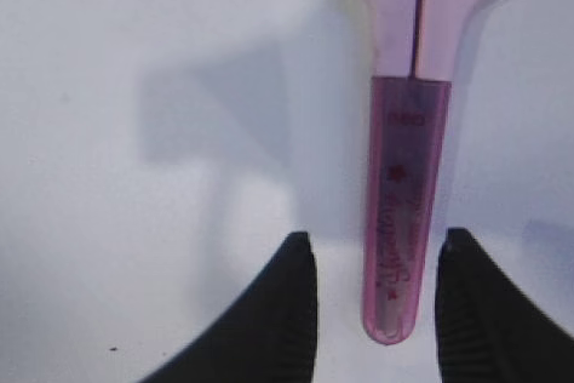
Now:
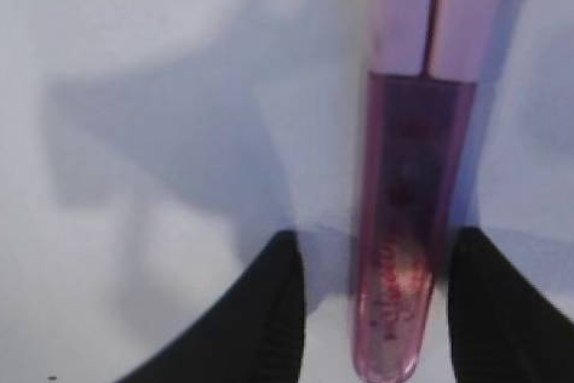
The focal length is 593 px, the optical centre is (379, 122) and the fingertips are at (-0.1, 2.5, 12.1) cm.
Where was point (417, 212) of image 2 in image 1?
[410, 186]
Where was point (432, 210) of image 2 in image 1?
[422, 184]
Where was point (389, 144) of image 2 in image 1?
[388, 131]
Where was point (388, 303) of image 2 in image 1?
[389, 266]
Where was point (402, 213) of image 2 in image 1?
[399, 186]
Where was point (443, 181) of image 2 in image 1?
[430, 161]
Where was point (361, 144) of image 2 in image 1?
[366, 136]
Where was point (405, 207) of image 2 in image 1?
[401, 181]
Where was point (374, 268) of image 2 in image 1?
[378, 234]
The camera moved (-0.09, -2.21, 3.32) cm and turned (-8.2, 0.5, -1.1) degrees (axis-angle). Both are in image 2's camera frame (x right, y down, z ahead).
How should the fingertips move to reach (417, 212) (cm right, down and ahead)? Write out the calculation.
In image 1: (410, 186)
Lens distortion: small
Corrected for the turn = (410, 186) rotated by (8.2, -0.5, 1.1) degrees = (404, 101)
Parallax in y = 101 - 212 = -111 px
Pixels from centre = 101 - 122 = -21 px
Depth = (focal length * move down - pixels from centre * move ahead) / parallax = (593 * (-2.21) - (-21) * 3.32) / (-111) = (-1310.53 - (-69.72)) / (-111) = -1240.81 / (-111) = 11.2 cm
Right of the camera = (x - centre x) * depth / focal length = (417 - 379) * 11.2 / 593 = 0.7 cm
Down from the camera = (y - centre y) * depth / focal length = (212 - 122) * 11.2 / 593 = 1.7 cm
From the fingertips = (right, down, depth) - fingertips = (0.7, 1.7, 11.2) - (-0.1, 2.5, 12.1) = (0.8, -0.8, -0.9) cm
Is that point where the fingertips would close? maybe
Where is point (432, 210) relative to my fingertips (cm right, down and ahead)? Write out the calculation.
In image 1: (422, 184)
Lens distortion: small
Corrected for the turn = (422, 184) rotated by (8.2, -0.5, 1.1) degrees = (416, 100)
Parallax in y = 100 - 210 = -110 px
Pixels from centre = 100 - 122 = -22 px
Depth = (focal length * move down - pixels from centre * move ahead) / parallax = (593 * (-2.21) - (-22) * 3.32) / (-110) = (-1310.53 - (-73.04)) / (-110) = -1237.49 / (-110) = 11.2 cm
Right of the camera = (x - centre x) * depth / focal length = (432 - 379) * 11.2 / 593 = 1.0 cm
Down from the camera = (y - centre y) * depth / focal length = (210 - 122) * 11.2 / 593 = 1.7 cm
From the fingertips = (right, down, depth) - fingertips = (1.0, 1.7, 11.2) - (-0.1, 2.5, 12.1) = (1.1, -0.8, -0.9) cm
Is that point where the fingertips would close? maybe
